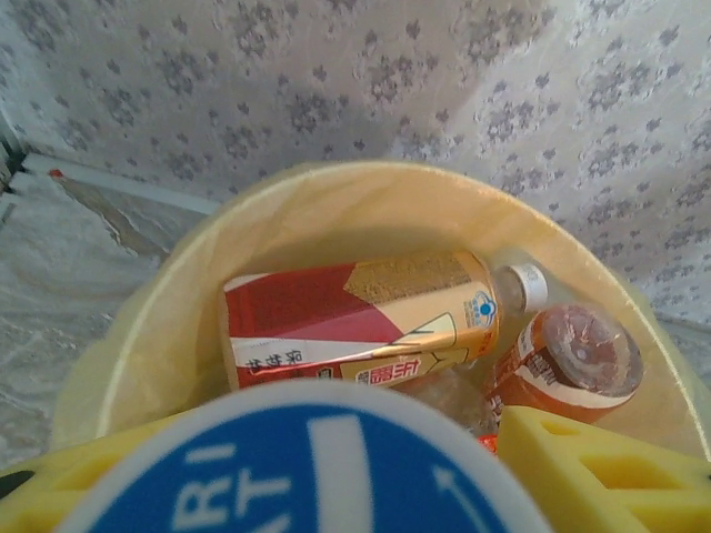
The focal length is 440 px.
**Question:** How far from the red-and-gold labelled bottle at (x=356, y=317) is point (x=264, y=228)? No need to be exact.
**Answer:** I get 62 millimeters.

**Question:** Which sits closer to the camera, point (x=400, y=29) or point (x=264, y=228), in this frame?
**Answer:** Looks like point (x=264, y=228).

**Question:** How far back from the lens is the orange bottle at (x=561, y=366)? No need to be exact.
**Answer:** That's 209 millimeters.

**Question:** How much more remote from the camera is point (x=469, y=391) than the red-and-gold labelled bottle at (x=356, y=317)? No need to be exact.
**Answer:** About 46 millimeters.

